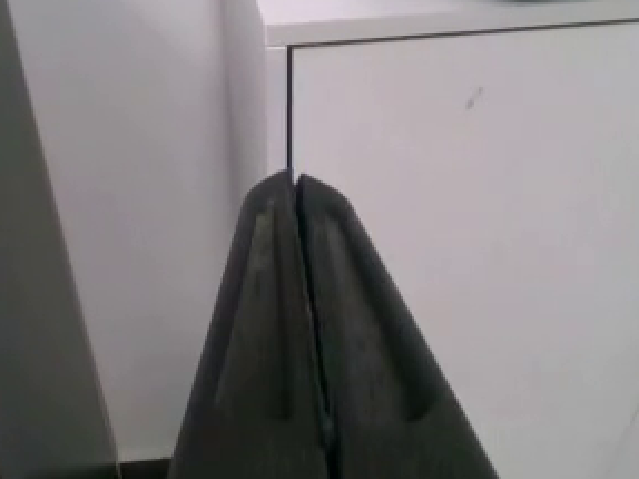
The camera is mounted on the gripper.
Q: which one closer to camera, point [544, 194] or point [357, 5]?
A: point [357, 5]
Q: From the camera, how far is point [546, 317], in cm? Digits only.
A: 64.3
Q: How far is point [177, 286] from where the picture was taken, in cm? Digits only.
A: 99.3
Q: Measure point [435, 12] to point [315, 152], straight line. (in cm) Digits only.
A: 11.8
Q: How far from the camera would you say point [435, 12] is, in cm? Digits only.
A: 44.6
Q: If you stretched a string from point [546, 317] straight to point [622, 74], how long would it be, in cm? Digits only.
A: 22.8
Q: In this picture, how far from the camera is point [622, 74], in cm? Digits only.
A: 49.5
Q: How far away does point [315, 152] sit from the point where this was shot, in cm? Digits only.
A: 49.9
